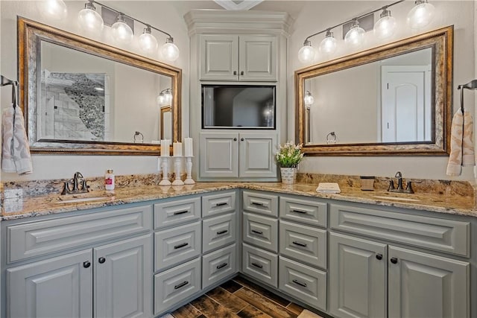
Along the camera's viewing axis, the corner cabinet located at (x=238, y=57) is 2.28 metres out.
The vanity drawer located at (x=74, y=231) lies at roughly 1.32 metres from the camera.
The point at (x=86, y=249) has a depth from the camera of 1.36 metres.
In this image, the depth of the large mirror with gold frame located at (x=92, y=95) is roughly 1.83 metres.
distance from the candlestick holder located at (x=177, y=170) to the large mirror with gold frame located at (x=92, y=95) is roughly 0.77 metres
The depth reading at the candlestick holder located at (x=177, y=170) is 2.12 metres.
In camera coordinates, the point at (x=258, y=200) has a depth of 1.95 metres.
